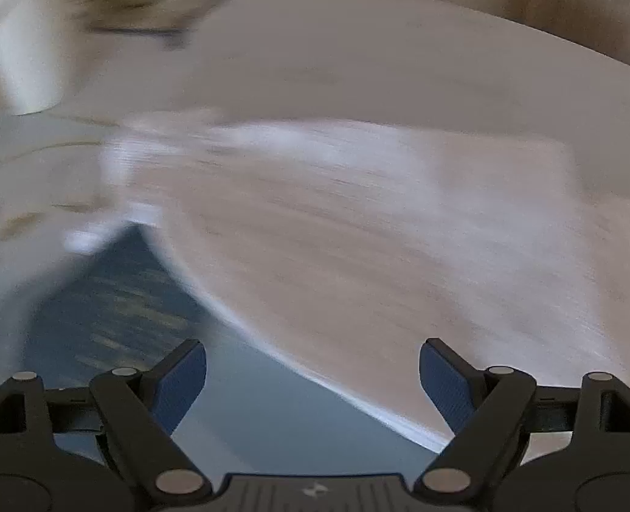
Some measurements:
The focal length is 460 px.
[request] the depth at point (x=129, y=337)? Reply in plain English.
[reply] It's roughly 19.6 cm from the lens.
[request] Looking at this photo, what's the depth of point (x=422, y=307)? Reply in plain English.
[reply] About 21.4 cm.
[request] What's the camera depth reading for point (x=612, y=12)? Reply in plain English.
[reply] The depth is 71.9 cm.
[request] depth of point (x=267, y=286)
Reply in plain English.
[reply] Around 21.6 cm.
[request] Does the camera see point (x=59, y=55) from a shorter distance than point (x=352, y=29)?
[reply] yes
